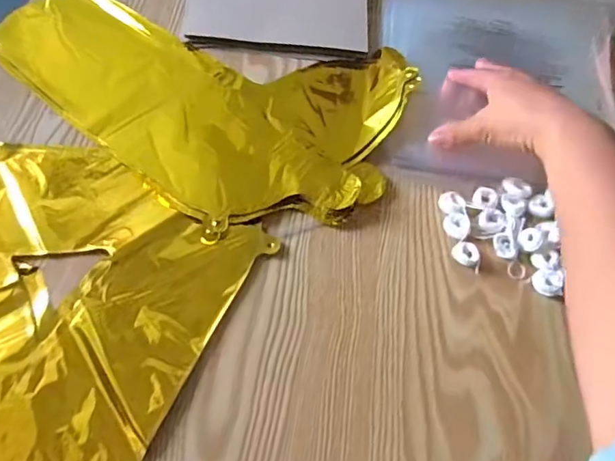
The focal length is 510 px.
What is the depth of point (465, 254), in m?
0.405
